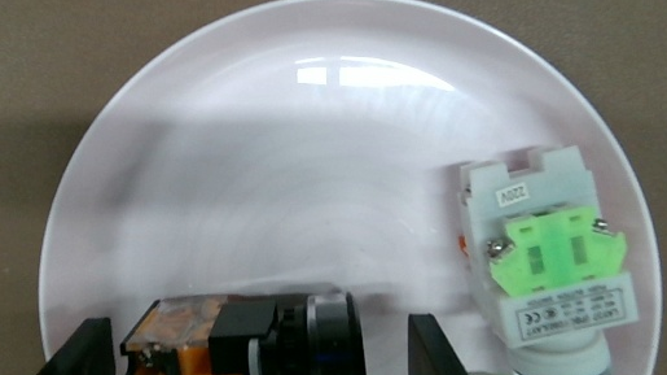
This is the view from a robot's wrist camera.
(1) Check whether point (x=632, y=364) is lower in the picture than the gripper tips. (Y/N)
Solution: Y
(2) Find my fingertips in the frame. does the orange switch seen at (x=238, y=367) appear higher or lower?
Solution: Lower
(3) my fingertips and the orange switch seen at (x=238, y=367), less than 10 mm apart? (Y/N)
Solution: N
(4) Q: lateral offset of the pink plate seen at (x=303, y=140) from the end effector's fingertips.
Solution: Right: 0.014 m
